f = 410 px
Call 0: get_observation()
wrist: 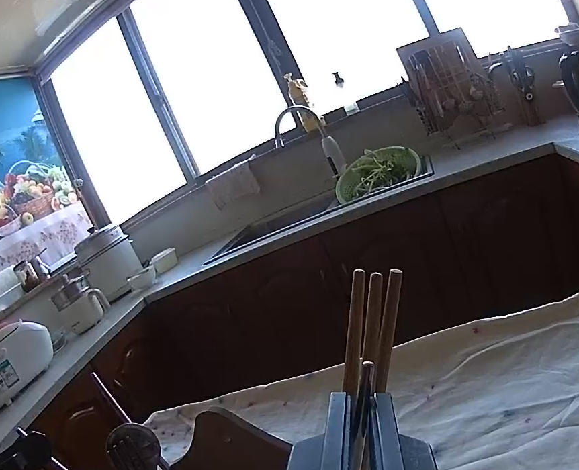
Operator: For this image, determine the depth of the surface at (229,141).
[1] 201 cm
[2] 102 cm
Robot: 1
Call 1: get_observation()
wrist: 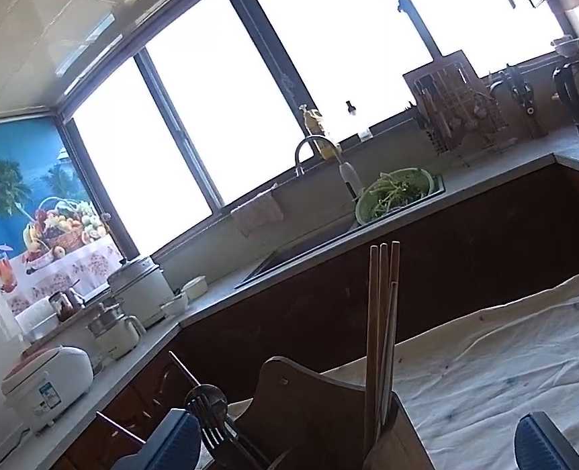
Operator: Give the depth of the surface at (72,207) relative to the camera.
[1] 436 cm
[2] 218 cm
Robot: 2
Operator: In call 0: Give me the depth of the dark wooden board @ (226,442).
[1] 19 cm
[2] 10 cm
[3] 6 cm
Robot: 1
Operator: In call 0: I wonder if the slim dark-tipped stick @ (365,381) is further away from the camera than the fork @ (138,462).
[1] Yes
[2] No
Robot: 2
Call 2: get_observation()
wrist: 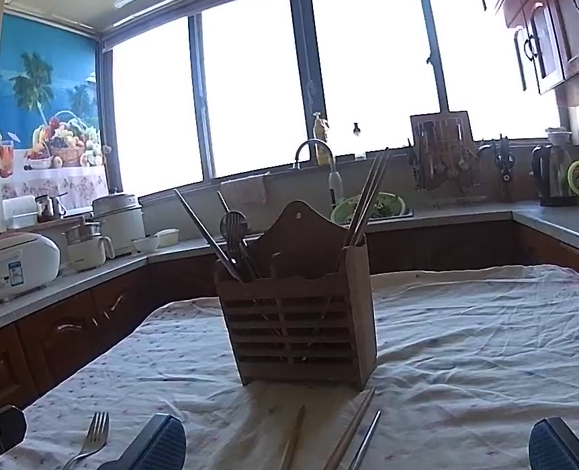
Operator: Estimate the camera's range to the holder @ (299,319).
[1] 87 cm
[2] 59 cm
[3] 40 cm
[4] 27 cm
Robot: 3
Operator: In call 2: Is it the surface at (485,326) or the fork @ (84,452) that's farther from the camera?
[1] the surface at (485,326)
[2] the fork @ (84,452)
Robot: 1
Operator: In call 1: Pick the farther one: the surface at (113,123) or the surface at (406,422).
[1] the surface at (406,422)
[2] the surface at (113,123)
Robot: 2
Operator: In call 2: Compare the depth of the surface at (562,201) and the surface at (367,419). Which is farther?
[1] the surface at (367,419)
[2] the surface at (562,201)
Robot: 2
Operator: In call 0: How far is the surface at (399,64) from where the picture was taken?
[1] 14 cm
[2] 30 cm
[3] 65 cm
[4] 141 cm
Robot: 4
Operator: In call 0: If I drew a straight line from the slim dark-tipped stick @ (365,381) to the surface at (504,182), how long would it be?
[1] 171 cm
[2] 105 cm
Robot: 2
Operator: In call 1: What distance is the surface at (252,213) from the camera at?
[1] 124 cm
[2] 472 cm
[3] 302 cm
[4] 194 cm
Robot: 4
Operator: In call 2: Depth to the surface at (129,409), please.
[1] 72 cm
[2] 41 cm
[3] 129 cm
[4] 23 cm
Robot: 2
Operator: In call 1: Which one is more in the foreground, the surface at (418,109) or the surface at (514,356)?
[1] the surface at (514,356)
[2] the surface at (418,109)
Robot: 1
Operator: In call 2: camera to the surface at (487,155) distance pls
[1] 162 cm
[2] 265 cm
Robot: 1
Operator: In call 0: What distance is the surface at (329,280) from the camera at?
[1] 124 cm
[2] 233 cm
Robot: 1
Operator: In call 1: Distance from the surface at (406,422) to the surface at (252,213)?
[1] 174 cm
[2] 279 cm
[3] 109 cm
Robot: 1
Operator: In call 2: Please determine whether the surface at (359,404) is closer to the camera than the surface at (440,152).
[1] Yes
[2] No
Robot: 1
